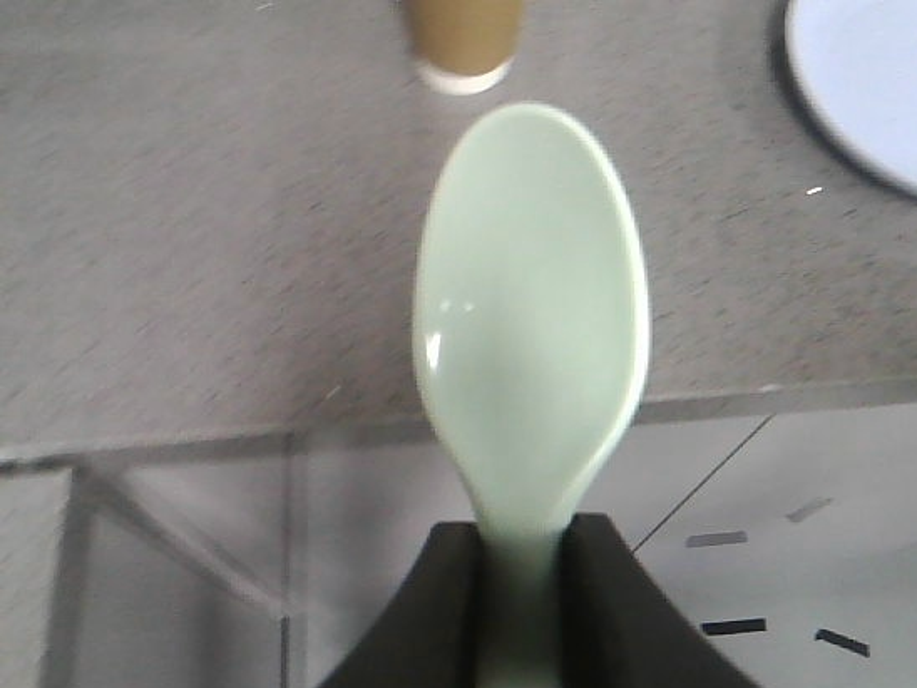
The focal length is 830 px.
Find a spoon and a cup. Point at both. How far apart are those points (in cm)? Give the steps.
Spoon: pixel (529, 302), depth ≈ 12.7 cm
Cup: pixel (462, 37), depth ≈ 47.4 cm
Offset in the image plane ≈ 18.1 cm
Depth offset = 47.4 − 12.7 = 34.7 cm
Total distance = √(offset in the image plane² + depth offset²) = √(18.1² + 34.7²) = 39.1 cm
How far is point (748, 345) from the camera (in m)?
0.454
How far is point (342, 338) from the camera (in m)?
0.436
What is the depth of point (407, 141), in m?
0.491
